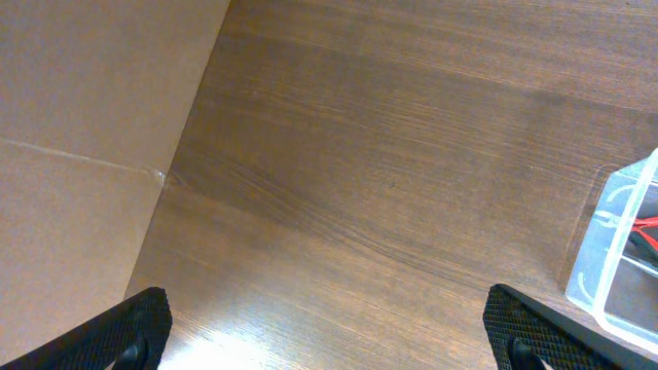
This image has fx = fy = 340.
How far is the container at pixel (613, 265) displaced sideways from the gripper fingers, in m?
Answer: 0.259 right
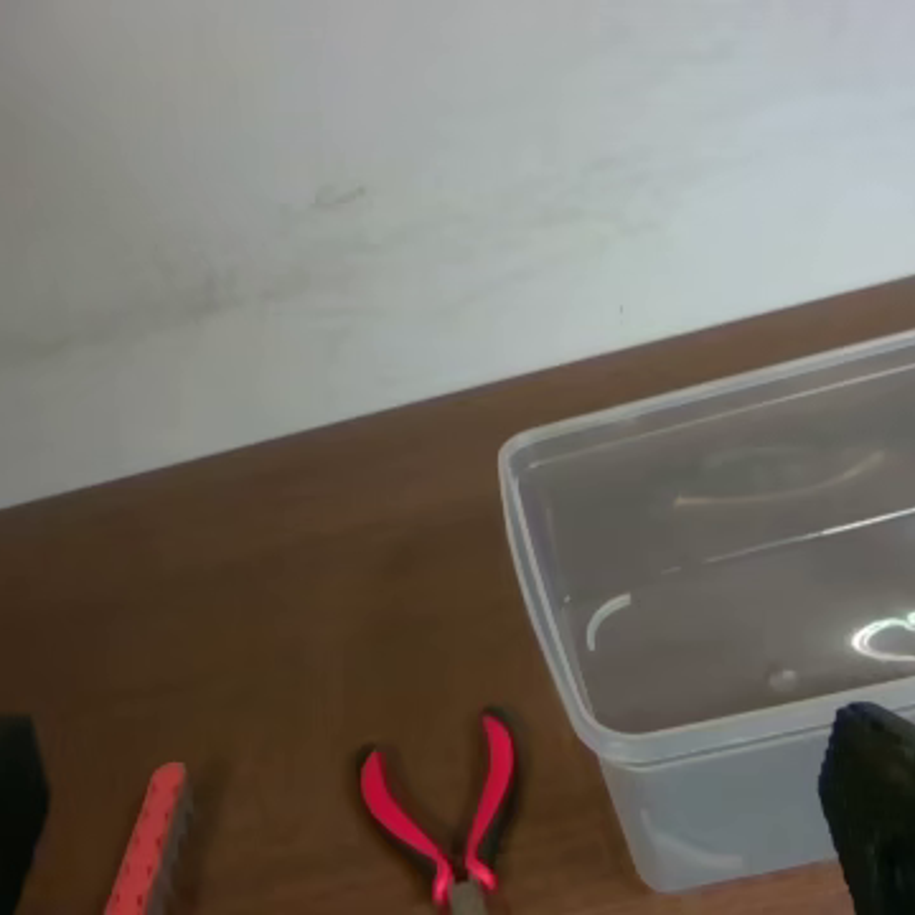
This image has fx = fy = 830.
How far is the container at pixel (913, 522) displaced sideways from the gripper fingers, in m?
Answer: 0.240 right
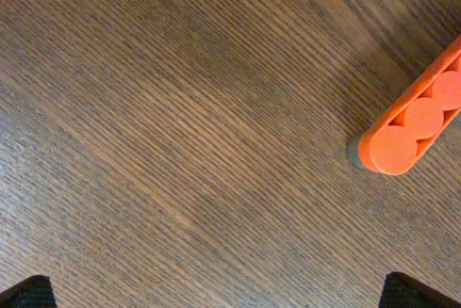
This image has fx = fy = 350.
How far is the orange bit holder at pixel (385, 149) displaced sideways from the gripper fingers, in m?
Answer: 0.061 right
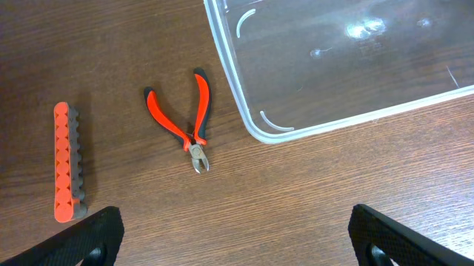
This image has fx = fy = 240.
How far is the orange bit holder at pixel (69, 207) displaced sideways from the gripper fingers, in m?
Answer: 0.160 left
